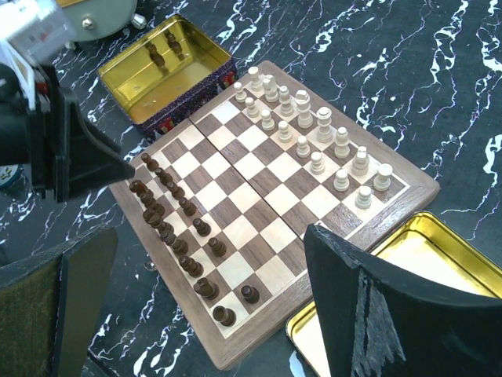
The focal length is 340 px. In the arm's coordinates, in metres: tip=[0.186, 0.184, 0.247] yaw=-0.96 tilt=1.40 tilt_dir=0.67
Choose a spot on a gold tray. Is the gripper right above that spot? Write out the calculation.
Gold tray: at (422, 247)
Where the gripper would land: (283, 314)
Error right in the picture ≈ 0.139 m
Error up in the picture ≈ 0.056 m
Picture right, in the arm's axes = (cos(yaw), sin(yaw)) = (cos(-0.96), sin(-0.96)) = (0.574, -0.819)
Picture up, in the arm's axes = (-sin(yaw), cos(yaw)) = (0.819, 0.574)
Move = error right · picture right + error up · picture up = 0.139 · (0.574, -0.819) + 0.056 · (0.819, 0.574) = (0.126, -0.082) m
New position = tip + move = (0.186, 0.184) + (0.126, -0.082) = (0.312, 0.102) m
Length of the move = √(0.126² + (-0.082)²) = 0.150 m
Lined up (within 0.02 m)? 0.150 ≥ 0.02, so no
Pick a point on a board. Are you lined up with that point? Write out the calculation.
Board: at (253, 188)
Where the gripper would land: (283, 314)
Error right in the picture ≈ -0.022 m
Error up in the picture ≈ 0.141 m
Picture right, in the arm's axes = (cos(yaw), sin(yaw)) = (cos(-0.96), sin(-0.96)) = (0.574, -0.819)
Picture up, in the arm's axes = (-sin(yaw), cos(yaw)) = (0.819, 0.574)
Move = error right · picture right + error up · picture up = -0.022 · (0.574, -0.819) + 0.141 · (0.819, 0.574) = (0.103, 0.099) m
New position = tip + move = (0.186, 0.184) + (0.103, 0.099) = (0.289, 0.283) m
Length of the move = √(0.103² + 0.099²) = 0.143 m
Lined up (within 0.02 m)? 0.143 ≥ 0.02, so no
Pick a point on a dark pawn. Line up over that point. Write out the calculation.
Dark pawn: at (189, 265)
Where the gripper would land: (283, 314)
Error right in the picture ≈ -0.085 m
Error up in the picture ≈ 0.047 m
Picture right, in the arm's axes = (cos(yaw), sin(yaw)) = (cos(-0.96), sin(-0.96)) = (0.574, -0.819)
Picture up, in the arm's axes = (-sin(yaw), cos(yaw)) = (0.819, 0.574)
Move = error right · picture right + error up · picture up = -0.085 · (0.574, -0.819) + 0.047 · (0.819, 0.574) = (-0.010, 0.097) m
New position = tip + move = (0.186, 0.184) + (-0.010, 0.097) = (0.176, 0.281) m
Length of the move = √((-0.010)² + 0.097²) = 0.098 m
Lined up before moving (within 0.02 m)? 0.098 ≥ 0.02, so no
